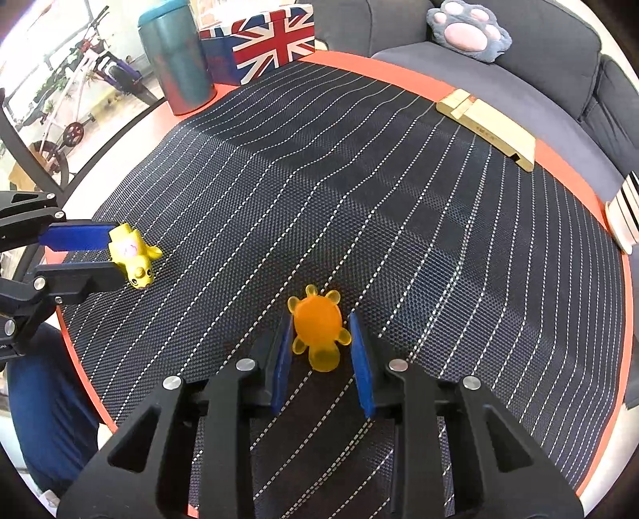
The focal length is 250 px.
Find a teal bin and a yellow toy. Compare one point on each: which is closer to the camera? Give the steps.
Teal bin: pixel (194, 89), depth ≈ 21.4 cm
Yellow toy: pixel (316, 314), depth ≈ 11.8 cm
Compare the depths: 11.8 < 21.4
Closer: yellow toy
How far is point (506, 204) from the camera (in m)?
0.161
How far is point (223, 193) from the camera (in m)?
0.168
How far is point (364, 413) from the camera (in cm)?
10.8
